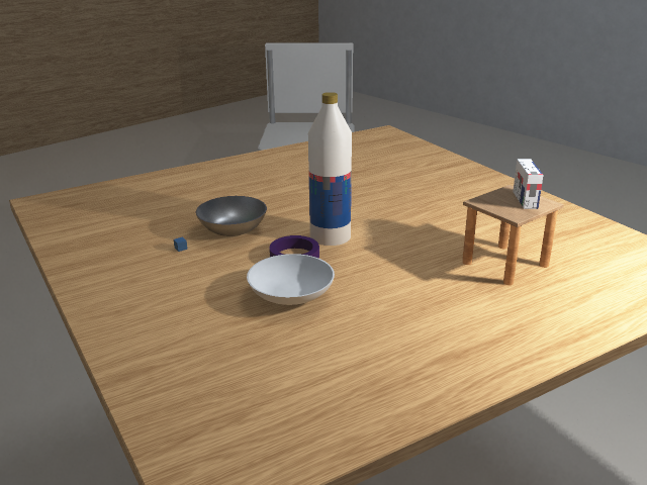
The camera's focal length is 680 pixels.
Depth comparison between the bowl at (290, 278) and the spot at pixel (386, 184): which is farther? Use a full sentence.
When the bowl at (290, 278) and the spot at pixel (386, 184) are compared by camera distance, the farther is the spot at pixel (386, 184).
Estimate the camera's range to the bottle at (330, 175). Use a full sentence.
Looking through the camera, the bottle at (330, 175) is about 1.36 m away.
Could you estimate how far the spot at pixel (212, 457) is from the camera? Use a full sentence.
In camera coordinates, the spot at pixel (212, 457) has a depth of 0.89 m.
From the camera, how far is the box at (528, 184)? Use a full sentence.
From the viewpoint of this photo, the box at (528, 184) is 1.24 m away.
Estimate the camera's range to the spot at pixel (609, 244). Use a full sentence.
The distance between the lens and the spot at pixel (609, 244) is 1.42 m.
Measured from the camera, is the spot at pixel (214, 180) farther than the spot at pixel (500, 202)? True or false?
True.
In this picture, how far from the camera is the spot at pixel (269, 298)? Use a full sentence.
The distance from the camera to the spot at pixel (269, 298) is 1.18 m.
